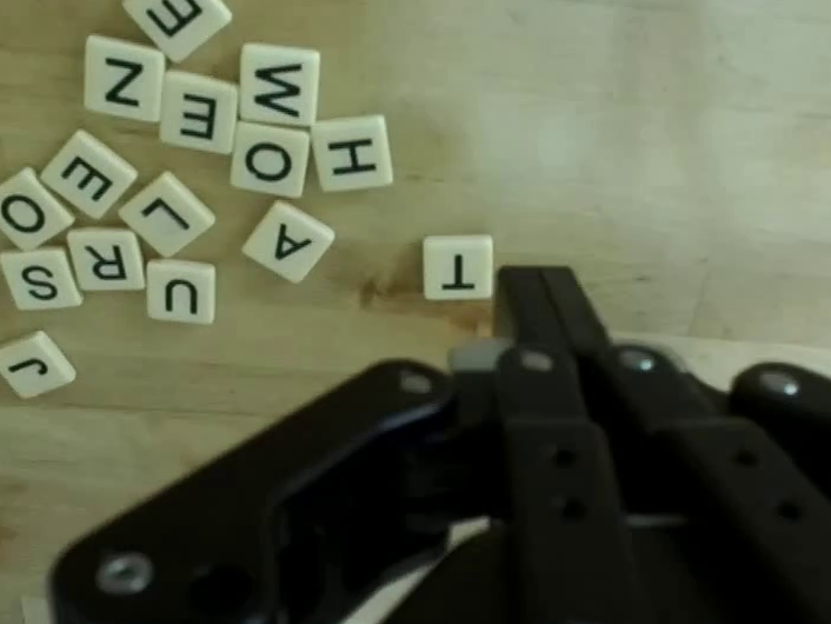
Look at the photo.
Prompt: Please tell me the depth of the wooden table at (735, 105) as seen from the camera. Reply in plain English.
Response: The camera is 212 millimetres from the wooden table at (735, 105).

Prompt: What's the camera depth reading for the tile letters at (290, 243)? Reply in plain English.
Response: Its depth is about 233 millimetres.

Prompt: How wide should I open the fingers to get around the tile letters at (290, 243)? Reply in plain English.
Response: roughly 19 millimetres

